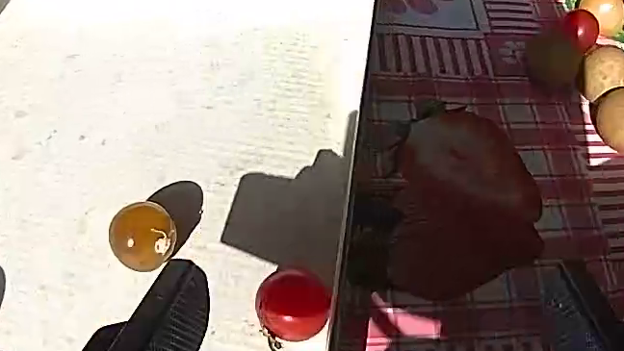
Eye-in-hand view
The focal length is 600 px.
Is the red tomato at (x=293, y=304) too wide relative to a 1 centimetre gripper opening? Yep.
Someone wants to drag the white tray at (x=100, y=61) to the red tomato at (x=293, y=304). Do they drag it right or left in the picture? right
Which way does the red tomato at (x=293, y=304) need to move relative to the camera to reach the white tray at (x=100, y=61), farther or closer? farther
